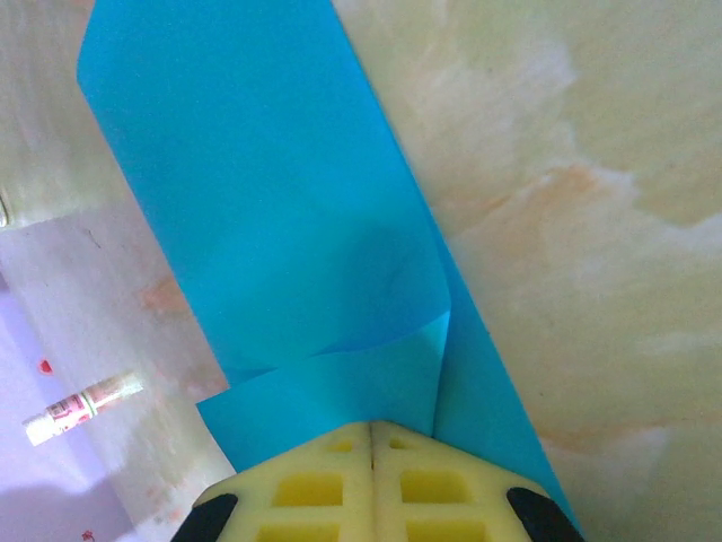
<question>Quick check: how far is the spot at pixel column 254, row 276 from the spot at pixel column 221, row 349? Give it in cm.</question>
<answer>4.3 centimetres.</answer>
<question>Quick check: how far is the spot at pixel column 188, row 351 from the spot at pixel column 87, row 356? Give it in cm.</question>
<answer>21.9 centimetres.</answer>
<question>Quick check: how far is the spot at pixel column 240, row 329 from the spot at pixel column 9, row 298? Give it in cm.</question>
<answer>70.3 centimetres.</answer>
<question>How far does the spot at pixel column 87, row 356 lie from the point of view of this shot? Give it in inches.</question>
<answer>12.8 inches.</answer>
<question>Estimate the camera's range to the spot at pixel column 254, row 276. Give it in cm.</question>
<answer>10.5 centimetres.</answer>
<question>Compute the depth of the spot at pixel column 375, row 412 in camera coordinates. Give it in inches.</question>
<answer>3.5 inches.</answer>
